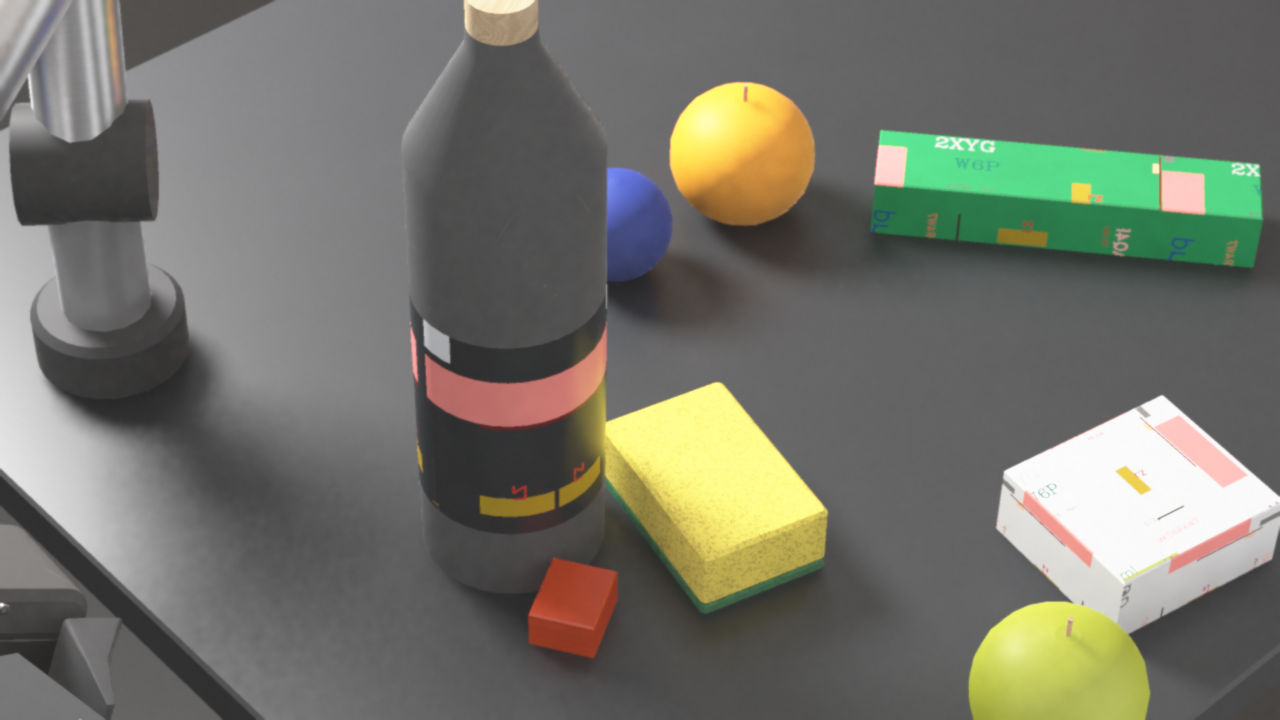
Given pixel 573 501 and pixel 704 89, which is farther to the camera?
pixel 704 89

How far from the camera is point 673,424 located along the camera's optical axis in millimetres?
1362

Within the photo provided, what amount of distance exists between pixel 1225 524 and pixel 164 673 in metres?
1.119

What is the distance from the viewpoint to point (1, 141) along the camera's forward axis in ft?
5.184

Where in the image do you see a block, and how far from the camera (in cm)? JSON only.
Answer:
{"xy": [573, 607], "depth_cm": 129.6}

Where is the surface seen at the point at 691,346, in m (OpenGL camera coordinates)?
(0.027, 0.007, -1.461)

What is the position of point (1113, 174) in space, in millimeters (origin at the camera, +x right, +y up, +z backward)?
(254, 99, -1516)

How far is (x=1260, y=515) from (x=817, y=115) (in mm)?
403

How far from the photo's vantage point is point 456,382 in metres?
1.247

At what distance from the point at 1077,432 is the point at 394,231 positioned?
1.256ft

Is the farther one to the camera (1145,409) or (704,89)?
(704,89)

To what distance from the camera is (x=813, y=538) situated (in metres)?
1.326

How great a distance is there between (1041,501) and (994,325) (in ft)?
0.571

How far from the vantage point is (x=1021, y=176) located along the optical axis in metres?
1.513

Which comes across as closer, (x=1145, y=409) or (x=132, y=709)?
(x=1145, y=409)

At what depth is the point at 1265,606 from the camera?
1331mm

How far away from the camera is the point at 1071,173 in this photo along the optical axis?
4.973 feet

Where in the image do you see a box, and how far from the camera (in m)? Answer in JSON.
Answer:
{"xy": [1139, 515], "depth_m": 1.318}

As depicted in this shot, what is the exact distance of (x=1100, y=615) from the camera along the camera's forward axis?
123.6 cm
